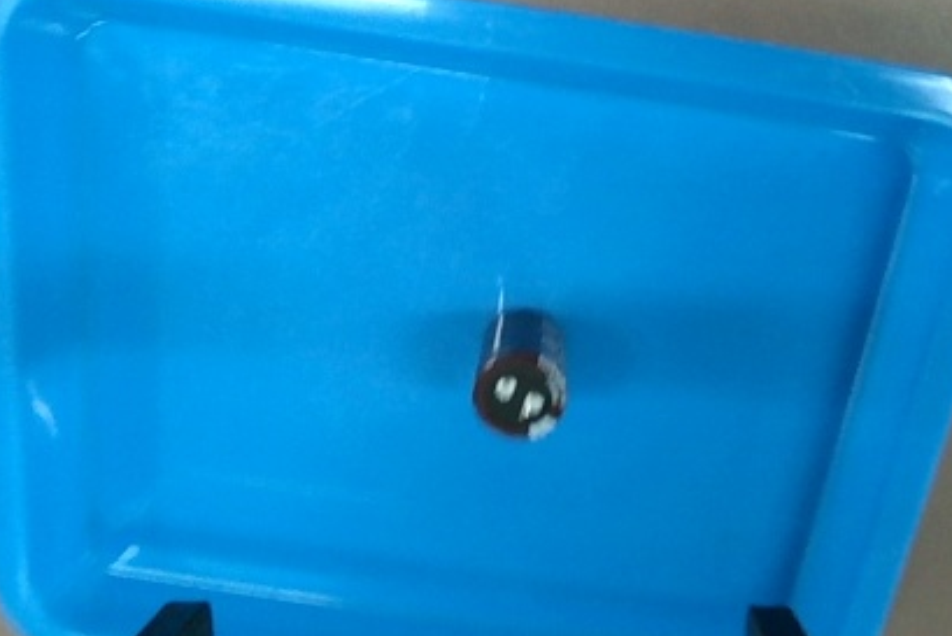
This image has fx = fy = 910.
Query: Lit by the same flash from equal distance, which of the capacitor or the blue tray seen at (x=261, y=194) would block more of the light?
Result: the blue tray
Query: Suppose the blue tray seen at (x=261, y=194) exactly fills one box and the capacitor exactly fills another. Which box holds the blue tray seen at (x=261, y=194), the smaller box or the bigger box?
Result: the bigger box
